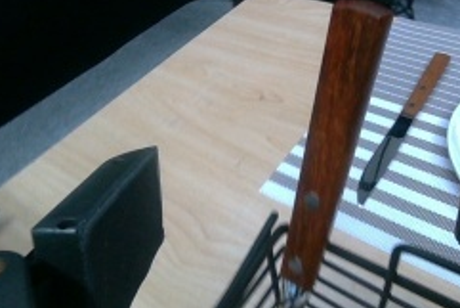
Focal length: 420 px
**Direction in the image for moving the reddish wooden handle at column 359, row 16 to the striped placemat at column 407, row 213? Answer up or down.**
Down.

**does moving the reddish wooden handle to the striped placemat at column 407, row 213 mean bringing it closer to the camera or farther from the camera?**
Farther.

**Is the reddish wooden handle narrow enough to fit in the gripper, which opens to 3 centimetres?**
Yes.

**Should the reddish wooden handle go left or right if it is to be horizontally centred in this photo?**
Left.

